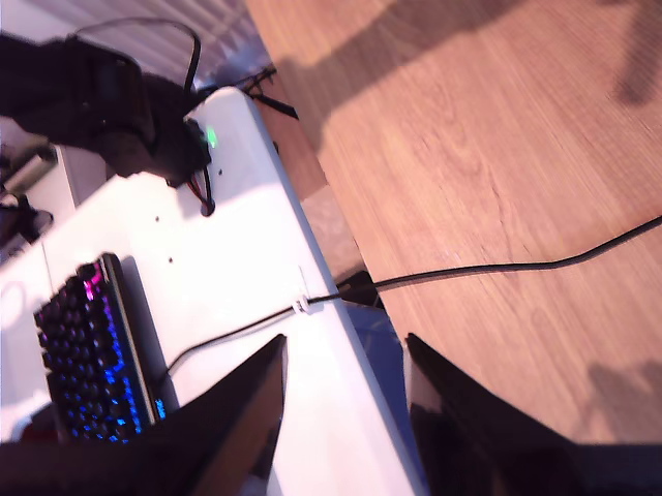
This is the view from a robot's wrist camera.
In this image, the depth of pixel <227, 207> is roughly 46.5 cm.
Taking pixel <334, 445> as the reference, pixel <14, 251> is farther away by 87.3 cm.
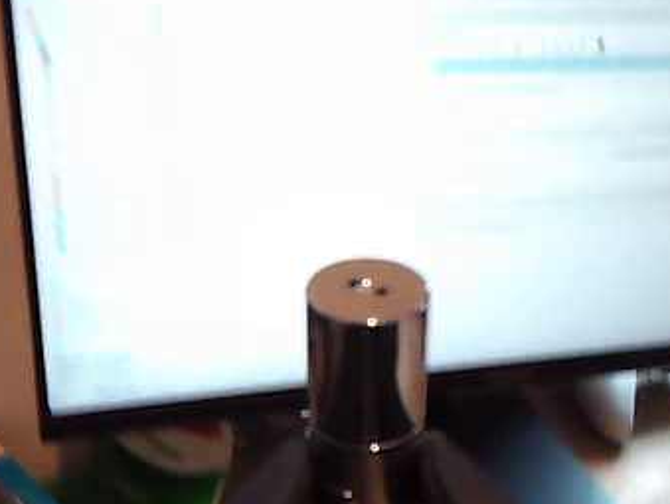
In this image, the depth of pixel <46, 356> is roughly 47.4 cm.
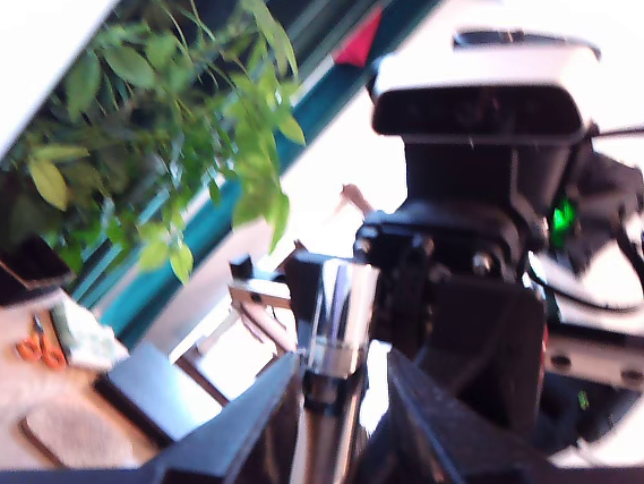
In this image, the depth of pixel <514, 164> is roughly 21.4 cm.
